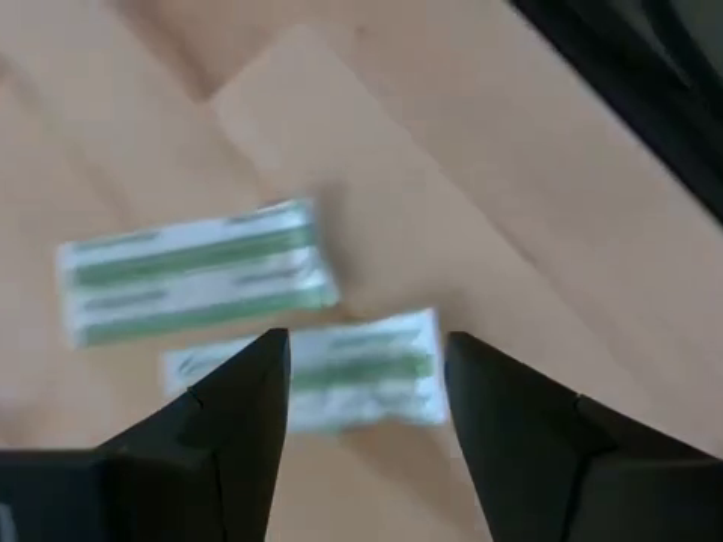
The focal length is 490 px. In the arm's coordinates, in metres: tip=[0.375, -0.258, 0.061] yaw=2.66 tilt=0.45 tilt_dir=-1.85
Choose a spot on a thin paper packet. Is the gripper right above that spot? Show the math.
Thin paper packet: pixel (176, 277)
Going straight down, the gripper lands at: (380, 347)
Offset right in the picture ≈ -0.068 m
Offset up in the picture ≈ 0.023 m
Picture right, in the arm's axes = (cos(yaw), sin(yaw)) = (cos(2.66), sin(2.66)) = (-0.886, 0.463)
Picture up, in the arm's axes = (-sin(yaw), cos(yaw)) = (-0.463, -0.886)
Move = offset right · picture right + offset up · picture up = -0.068 · (-0.886, 0.463) + 0.023 · (-0.463, -0.886) = (0.050, -0.052) m
New position = tip + move = (0.375, -0.258) + (0.050, -0.052) = (0.425, -0.310) m
Distance to move = √(0.050² + (-0.052)²) = 0.072 m
Lined up (within 0.02 m)? 0.072 ≥ 0.02, so no
